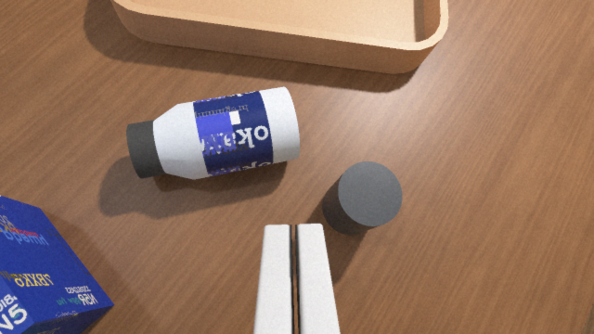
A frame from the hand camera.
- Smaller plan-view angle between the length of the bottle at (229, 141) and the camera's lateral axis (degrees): 14
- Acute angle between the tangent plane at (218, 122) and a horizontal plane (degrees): 3
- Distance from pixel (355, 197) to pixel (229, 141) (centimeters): 7.0
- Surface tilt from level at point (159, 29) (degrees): 90
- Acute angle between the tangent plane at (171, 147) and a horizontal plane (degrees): 36
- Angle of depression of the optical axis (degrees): 72
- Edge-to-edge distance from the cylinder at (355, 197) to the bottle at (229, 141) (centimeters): 2.5
